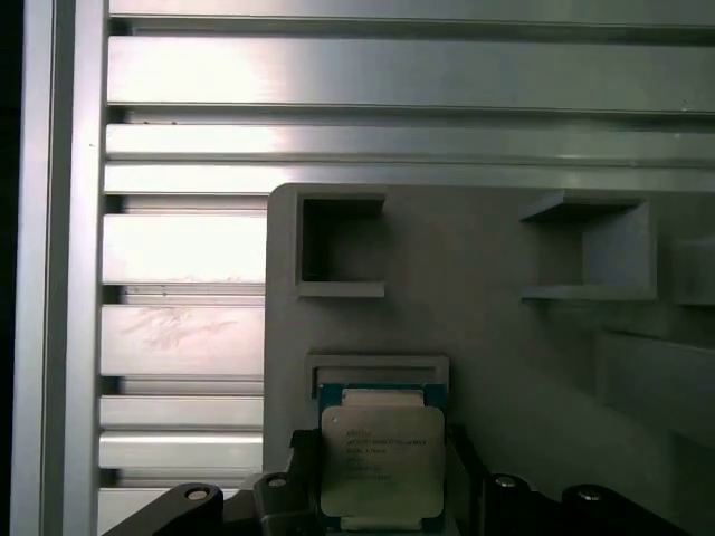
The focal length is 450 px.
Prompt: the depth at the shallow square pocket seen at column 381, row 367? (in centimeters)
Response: ~17.7 cm

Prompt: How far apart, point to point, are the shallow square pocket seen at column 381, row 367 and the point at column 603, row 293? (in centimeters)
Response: ~8.5 cm

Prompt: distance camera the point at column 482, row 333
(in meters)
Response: ~0.188 m

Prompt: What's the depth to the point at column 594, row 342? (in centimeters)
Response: ~18.9 cm

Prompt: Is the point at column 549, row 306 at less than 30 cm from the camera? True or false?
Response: true

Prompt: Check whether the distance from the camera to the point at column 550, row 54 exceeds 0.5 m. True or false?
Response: false

